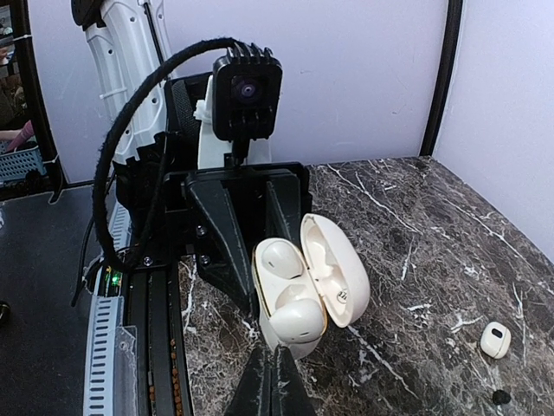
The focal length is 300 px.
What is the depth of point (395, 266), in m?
0.432
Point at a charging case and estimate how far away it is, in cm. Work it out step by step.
Pixel: (333, 279)
Endpoints: (259, 313), (357, 254)
Apparent span = sqrt((357 - 259)^2 + (313 - 254)^2) = 114 px
True span ≈ 4.4 cm
Distance = focal length * true span / apparent span = 300 * 4.4 / 114 = 11.6 cm
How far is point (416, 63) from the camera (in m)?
0.664
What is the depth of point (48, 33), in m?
0.405
